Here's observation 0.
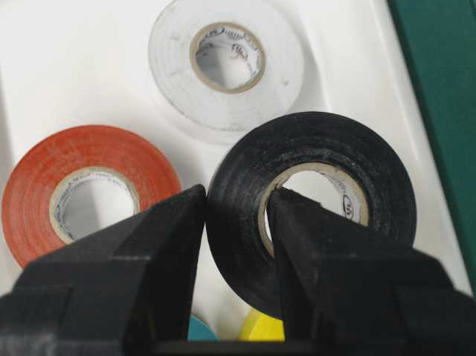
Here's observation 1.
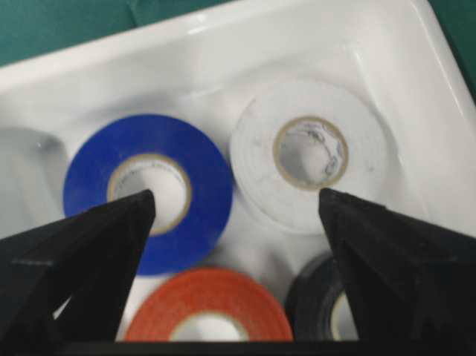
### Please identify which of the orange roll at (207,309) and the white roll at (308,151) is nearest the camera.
the orange roll

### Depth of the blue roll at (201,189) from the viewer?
approx. 0.221 metres

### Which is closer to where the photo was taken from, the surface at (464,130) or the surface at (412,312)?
the surface at (412,312)

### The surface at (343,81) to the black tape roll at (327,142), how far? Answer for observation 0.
approx. 0.114 metres

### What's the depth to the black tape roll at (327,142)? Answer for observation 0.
approx. 0.153 metres

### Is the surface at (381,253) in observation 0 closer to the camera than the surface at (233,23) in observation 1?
yes

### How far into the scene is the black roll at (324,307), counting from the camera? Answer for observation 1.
approx. 0.221 metres

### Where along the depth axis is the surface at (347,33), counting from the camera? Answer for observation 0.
approx. 0.256 metres

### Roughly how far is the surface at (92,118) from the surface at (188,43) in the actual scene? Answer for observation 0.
approx. 0.058 metres

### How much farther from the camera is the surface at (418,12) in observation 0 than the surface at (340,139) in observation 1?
0.045 metres

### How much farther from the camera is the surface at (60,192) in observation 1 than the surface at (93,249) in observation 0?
0.132 metres

